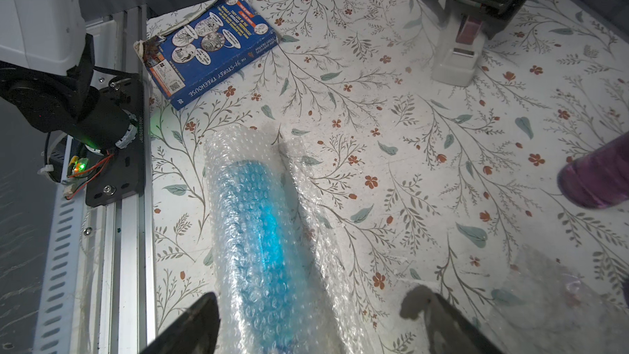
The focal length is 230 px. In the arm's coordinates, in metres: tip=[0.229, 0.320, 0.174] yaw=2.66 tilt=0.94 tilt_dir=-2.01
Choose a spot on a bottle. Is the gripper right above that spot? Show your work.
Bottle: at (588, 179)
Going straight down, the gripper lands at: (334, 305)
Gap right in the picture ≈ 0.259 m
Gap up in the picture ≈ 0.106 m
Picture right, in the arm's axes = (cos(yaw), sin(yaw)) = (cos(2.66), sin(2.66)) = (-0.886, 0.463)
Picture up, in the arm's axes = (-sin(yaw), cos(yaw)) = (-0.463, -0.886)
Move = gap right · picture right + gap up · picture up = 0.259 · (-0.886, 0.463) + 0.106 · (-0.463, -0.886) = (-0.279, 0.026) m
Target = tip + move = (0.229, 0.320) + (-0.279, 0.026) = (-0.050, 0.346) m
Distance to move = √((-0.279)² + 0.026²) = 0.280 m
Lined up (within 0.02 m)? 0.280 ≥ 0.02, so no
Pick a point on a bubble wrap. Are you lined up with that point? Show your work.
Bubble wrap: at (293, 334)
Going straight down, the gripper lands at: (334, 305)
Gap right in the picture ≈ -0.035 m
Gap up in the picture ≈ -0.020 m
Picture right, in the arm's axes = (cos(yaw), sin(yaw)) = (cos(2.66), sin(2.66)) = (-0.886, 0.463)
Picture up, in the arm's axes = (-sin(yaw), cos(yaw)) = (-0.463, -0.886)
Move = gap right · picture right + gap up · picture up = -0.035 · (-0.886, 0.463) + (-0.020) · (-0.463, -0.886) = (0.040, 0.002) m
Target = tip + move = (0.229, 0.320) + (0.040, 0.002) = (0.269, 0.322) m
Distance to move = √(0.040² + 0.002²) = 0.040 m
Lined up (within 0.02 m)? 0.040 ≥ 0.02, so no
